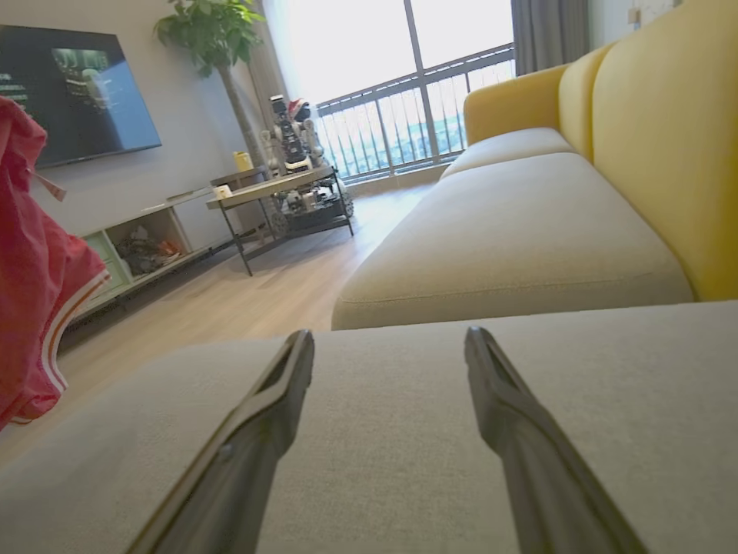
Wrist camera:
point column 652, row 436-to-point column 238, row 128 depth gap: 3.46 m
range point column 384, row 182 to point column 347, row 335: 3.75 m
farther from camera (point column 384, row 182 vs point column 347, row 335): Point column 384, row 182
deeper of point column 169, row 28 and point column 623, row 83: Point column 169, row 28
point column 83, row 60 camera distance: 2.38 m
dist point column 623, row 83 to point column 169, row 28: 3.23 m
